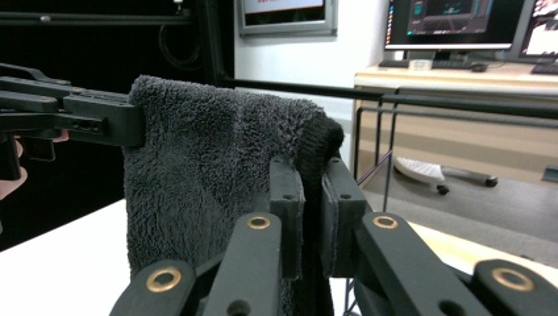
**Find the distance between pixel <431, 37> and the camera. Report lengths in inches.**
61.8 in

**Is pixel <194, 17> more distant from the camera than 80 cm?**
Yes

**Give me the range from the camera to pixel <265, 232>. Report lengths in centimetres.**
6.6 cm

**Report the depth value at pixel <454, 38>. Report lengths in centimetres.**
150.3 cm

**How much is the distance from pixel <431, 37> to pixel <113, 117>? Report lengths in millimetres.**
1814 mm

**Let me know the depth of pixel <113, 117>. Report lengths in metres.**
0.152 m

